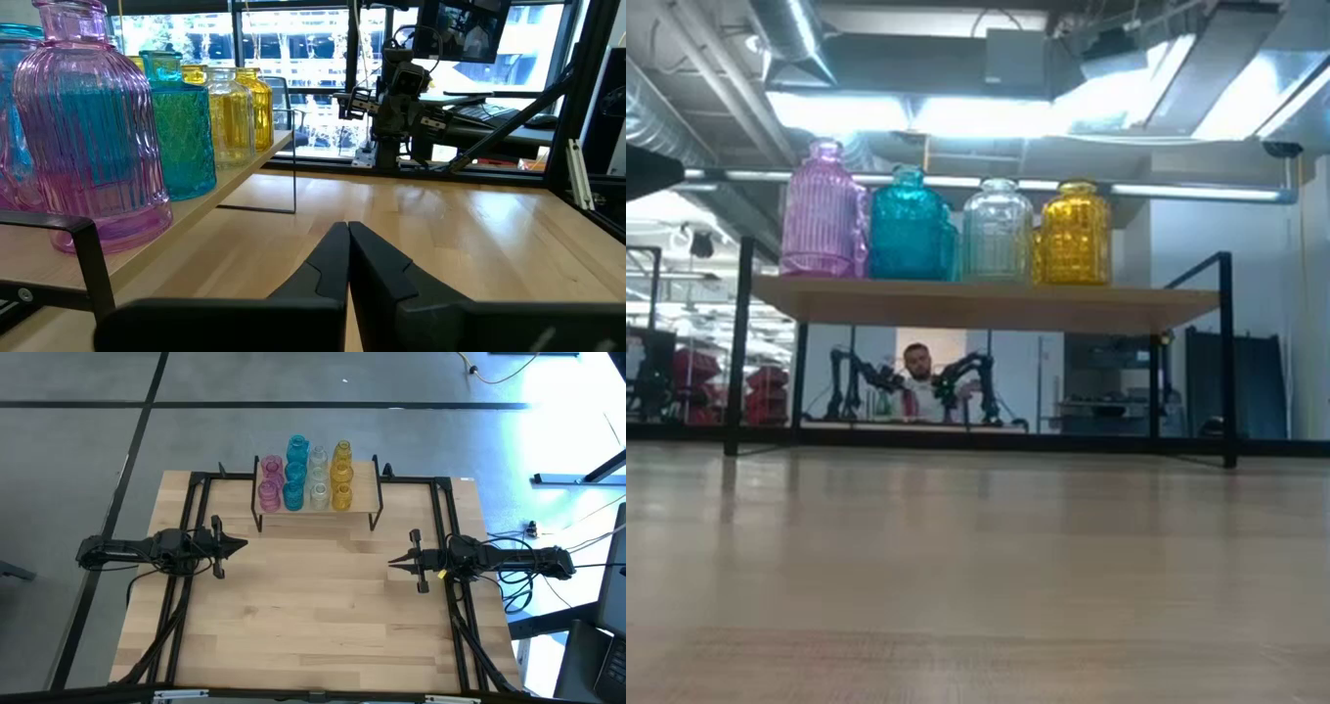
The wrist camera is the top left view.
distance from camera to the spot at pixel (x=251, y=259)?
The camera is 43.0 centimeters from the spot at pixel (x=251, y=259).

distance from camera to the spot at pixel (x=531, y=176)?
The camera is 71.9 centimeters from the spot at pixel (x=531, y=176).

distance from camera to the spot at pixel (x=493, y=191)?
The camera is 67.8 centimeters from the spot at pixel (x=493, y=191).

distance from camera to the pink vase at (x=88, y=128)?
The camera is 15.4 centimeters from the pink vase at (x=88, y=128).

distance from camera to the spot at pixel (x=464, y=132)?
The camera is 86.9 centimeters from the spot at pixel (x=464, y=132).

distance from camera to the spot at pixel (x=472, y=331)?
The camera is 3.6 centimeters from the spot at pixel (x=472, y=331).

